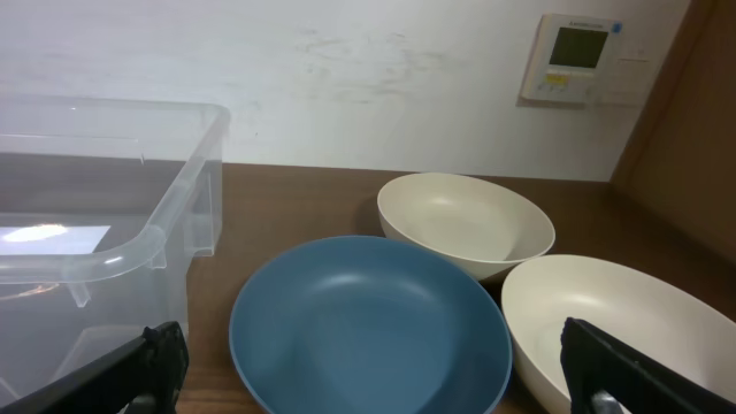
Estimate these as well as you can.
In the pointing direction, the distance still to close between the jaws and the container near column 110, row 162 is 0.308 m.
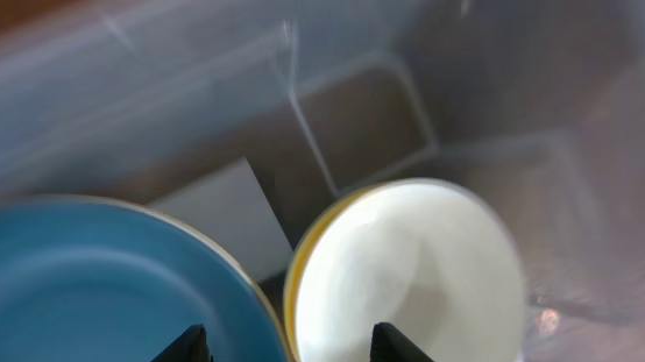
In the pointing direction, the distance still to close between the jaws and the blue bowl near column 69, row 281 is 0.089 m.
